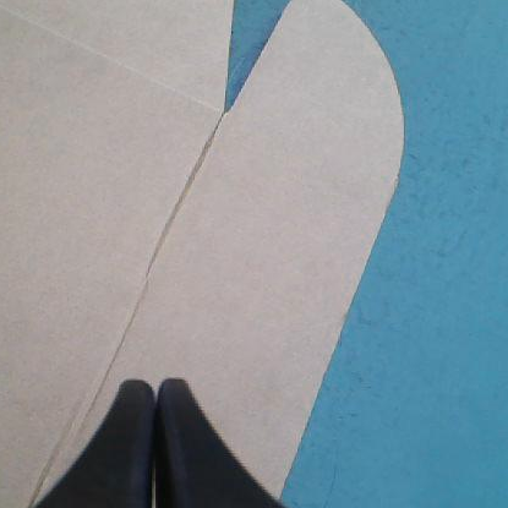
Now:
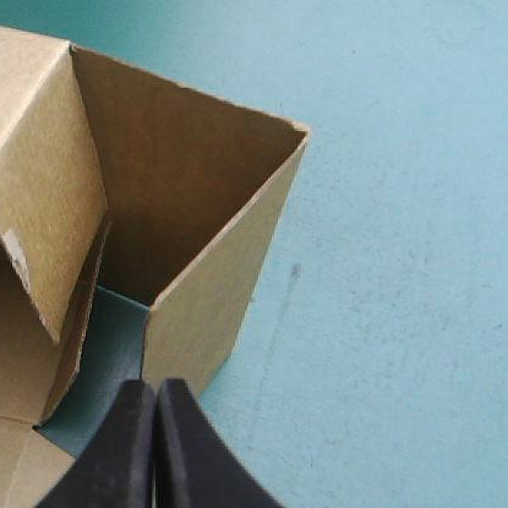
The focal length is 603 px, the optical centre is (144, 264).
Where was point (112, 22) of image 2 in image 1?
out of view
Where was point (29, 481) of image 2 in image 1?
[20, 334]
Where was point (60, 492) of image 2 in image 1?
on the gripper
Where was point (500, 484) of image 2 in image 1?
out of view
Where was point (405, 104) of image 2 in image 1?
out of view
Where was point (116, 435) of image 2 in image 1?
on the gripper
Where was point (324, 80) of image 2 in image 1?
out of view
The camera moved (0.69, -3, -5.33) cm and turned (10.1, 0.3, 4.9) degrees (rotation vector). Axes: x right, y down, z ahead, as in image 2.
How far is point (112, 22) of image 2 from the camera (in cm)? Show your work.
Match in image 1: out of view, so can't triangulate
Depth ≈ 51.1 cm
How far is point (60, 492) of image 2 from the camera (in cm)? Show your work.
Match in image 1: it moves with the camera, so can't triangulate
Depth ≈ 8.0 cm
